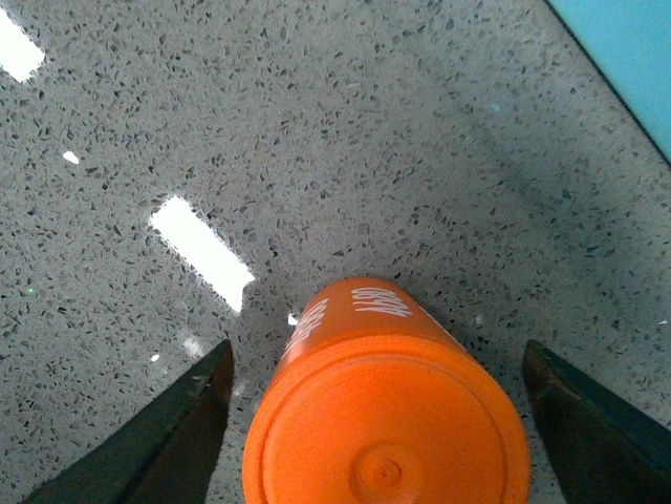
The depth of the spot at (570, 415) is 8.1 cm.
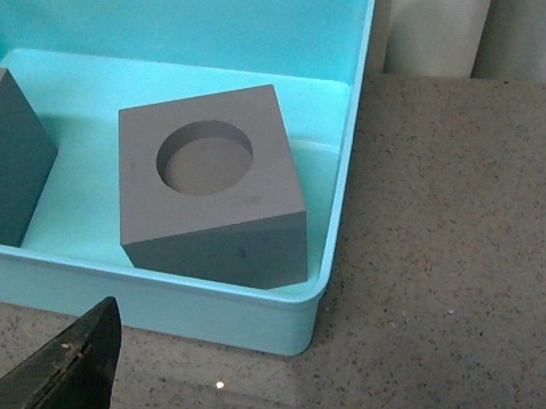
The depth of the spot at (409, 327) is 30.1 cm.
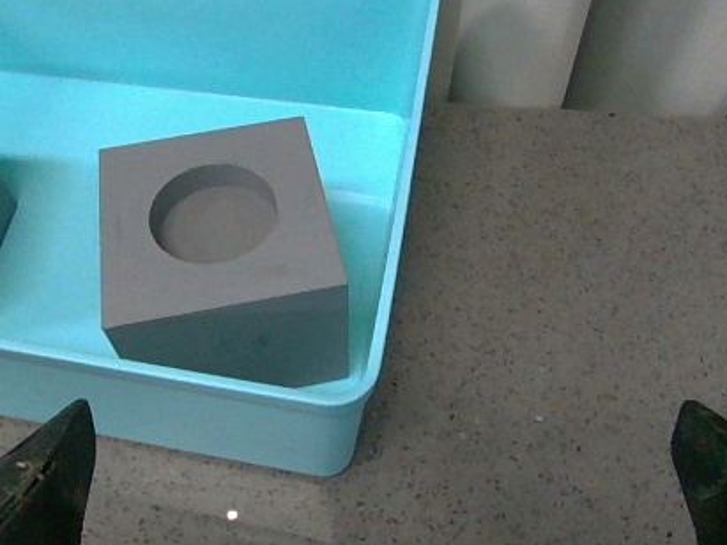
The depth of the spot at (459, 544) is 28.3 cm.
